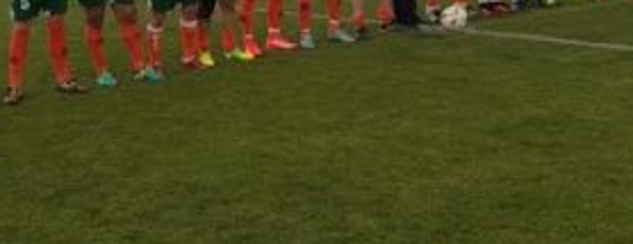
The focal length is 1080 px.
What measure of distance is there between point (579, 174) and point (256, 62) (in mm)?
4166

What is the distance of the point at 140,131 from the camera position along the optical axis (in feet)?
23.1

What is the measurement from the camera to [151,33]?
29.1ft

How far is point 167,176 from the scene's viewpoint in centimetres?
595

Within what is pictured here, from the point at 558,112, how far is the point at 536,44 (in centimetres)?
267

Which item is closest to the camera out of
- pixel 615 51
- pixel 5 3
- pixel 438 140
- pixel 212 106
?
pixel 438 140

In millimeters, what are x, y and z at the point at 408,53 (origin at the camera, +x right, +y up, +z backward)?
(788, 594, -9557)

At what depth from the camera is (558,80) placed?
8180mm

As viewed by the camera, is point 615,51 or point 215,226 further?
point 615,51

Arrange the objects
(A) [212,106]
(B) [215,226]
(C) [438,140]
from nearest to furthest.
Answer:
(B) [215,226] < (C) [438,140] < (A) [212,106]

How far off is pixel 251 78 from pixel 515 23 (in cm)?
339

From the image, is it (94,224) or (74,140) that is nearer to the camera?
(94,224)

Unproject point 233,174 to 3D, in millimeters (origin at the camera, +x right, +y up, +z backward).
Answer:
(-461, -291, -5973)

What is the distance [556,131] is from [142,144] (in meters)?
2.50

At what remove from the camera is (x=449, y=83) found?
8.25 metres

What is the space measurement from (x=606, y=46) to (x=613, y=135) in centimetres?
312

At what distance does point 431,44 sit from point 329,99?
7.82 feet

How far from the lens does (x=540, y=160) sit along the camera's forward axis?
6055mm

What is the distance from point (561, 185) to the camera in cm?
559

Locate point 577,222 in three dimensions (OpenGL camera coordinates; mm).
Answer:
(1152, -448, -5029)

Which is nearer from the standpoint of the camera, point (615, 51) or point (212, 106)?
point (212, 106)

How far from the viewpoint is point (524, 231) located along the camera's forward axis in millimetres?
4923

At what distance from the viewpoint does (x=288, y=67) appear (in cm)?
914
